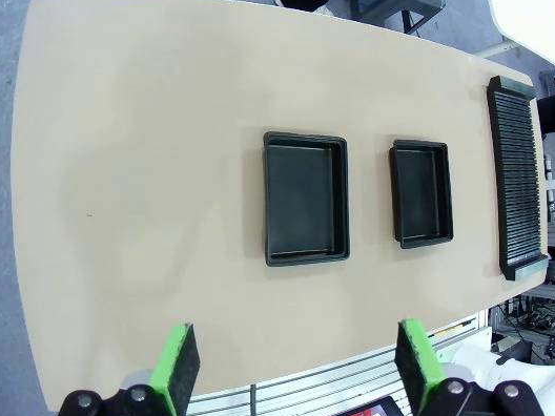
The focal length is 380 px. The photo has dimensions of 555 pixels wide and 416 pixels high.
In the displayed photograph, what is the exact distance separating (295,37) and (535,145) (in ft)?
2.311

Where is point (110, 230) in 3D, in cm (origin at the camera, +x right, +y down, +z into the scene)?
(-22.2, 2.9, 47.0)

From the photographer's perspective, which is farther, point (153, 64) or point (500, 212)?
point (500, 212)

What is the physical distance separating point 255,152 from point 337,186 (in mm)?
139

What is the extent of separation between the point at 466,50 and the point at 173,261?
2.310 meters

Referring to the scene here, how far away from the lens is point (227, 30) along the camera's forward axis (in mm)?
534

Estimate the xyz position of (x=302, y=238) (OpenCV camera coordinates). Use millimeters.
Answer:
(38, 48, 578)

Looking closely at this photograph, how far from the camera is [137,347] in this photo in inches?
18.83

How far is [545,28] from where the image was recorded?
3.137 feet

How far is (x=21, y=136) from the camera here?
41.9 cm

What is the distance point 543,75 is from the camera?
2589 mm

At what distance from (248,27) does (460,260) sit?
0.609m

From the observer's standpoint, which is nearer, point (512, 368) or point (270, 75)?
point (270, 75)

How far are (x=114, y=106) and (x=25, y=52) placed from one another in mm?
163

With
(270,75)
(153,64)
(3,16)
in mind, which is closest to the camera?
(153,64)

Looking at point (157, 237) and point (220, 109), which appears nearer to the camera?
point (157, 237)

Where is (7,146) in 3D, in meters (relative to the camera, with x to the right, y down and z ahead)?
(-0.942, -0.216, 1.073)

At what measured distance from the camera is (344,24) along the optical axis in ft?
2.024

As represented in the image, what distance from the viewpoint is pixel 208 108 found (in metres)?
0.523

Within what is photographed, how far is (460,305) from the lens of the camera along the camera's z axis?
72.7cm

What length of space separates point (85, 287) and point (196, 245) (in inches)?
6.50

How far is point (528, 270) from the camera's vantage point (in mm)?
769

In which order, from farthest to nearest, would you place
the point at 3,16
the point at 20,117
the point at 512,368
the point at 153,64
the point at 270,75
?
1. the point at 3,16
2. the point at 512,368
3. the point at 270,75
4. the point at 153,64
5. the point at 20,117
